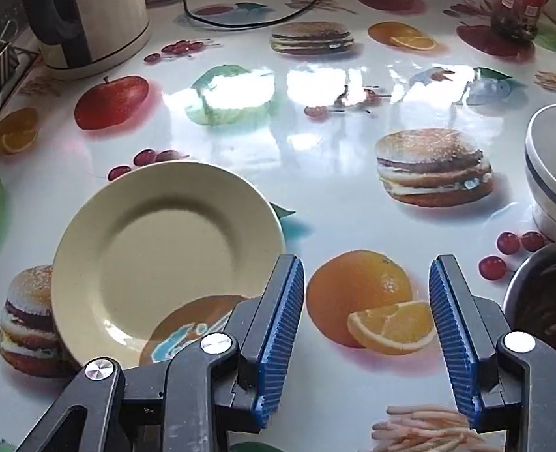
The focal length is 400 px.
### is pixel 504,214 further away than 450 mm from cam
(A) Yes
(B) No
(B)

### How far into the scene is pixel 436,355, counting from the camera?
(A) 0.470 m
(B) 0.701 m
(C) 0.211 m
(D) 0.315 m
(C)

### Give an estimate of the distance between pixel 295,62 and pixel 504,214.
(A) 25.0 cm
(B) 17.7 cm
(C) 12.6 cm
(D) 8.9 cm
(A)

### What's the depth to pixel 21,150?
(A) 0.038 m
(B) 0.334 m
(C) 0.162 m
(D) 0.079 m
(B)

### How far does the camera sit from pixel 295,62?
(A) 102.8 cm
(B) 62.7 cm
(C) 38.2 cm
(C)

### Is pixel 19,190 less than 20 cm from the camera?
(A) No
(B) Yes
(A)

